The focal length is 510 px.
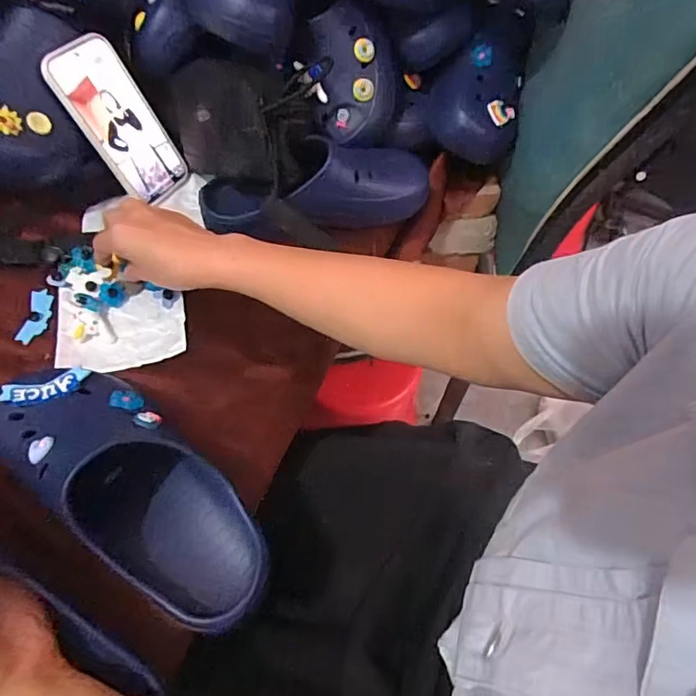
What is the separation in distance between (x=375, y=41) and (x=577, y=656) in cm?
61.1

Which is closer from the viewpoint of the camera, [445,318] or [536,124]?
[445,318]

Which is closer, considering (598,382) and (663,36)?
(598,382)

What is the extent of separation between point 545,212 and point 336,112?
11.08 inches

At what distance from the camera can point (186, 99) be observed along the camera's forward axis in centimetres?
57.5

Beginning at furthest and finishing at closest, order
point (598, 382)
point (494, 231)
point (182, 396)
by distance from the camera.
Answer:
point (494, 231) → point (182, 396) → point (598, 382)

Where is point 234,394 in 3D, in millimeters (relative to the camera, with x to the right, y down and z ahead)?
(-104, 43, 470)

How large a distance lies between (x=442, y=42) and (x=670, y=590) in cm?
63.0

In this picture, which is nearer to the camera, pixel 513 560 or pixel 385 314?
pixel 513 560

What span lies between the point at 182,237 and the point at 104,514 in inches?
9.24

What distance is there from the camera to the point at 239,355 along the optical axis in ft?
1.607

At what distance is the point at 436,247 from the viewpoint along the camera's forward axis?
29.10 inches

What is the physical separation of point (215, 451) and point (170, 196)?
32.8cm

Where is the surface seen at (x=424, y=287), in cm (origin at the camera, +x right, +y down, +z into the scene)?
(6.3, -5.0, 42.7)

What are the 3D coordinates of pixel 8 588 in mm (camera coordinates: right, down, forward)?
(-209, 148, 316)

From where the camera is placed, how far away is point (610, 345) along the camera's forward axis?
0.276 meters

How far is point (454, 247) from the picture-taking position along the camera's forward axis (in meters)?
0.736

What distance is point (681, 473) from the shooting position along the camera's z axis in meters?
0.211

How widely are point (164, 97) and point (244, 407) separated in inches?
15.10

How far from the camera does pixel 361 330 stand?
0.439 meters

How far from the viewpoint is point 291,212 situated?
53.4 cm

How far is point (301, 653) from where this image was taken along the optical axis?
1.405ft

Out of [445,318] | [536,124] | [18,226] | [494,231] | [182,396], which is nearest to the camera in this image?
[445,318]
